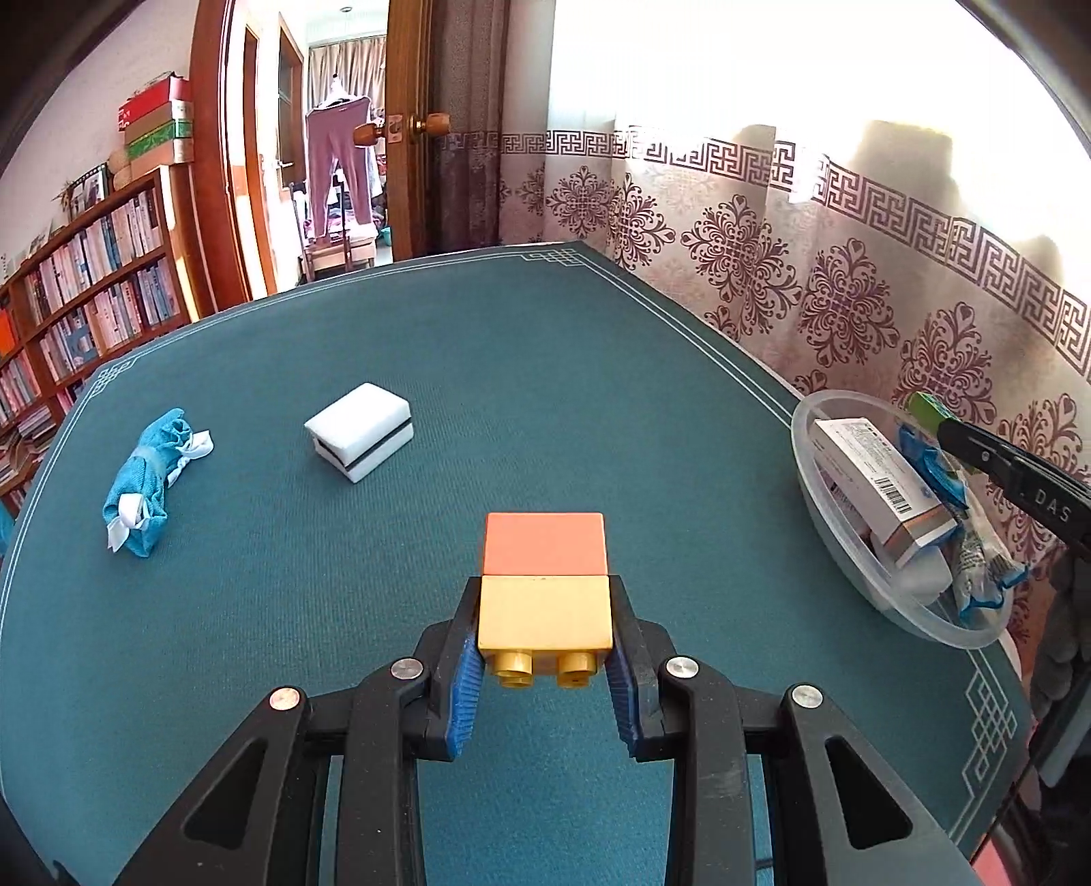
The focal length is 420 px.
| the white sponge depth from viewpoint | 0.214 metres. |
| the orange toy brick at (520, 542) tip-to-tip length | 0.031 metres. |
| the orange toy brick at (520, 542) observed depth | 0.107 metres. |
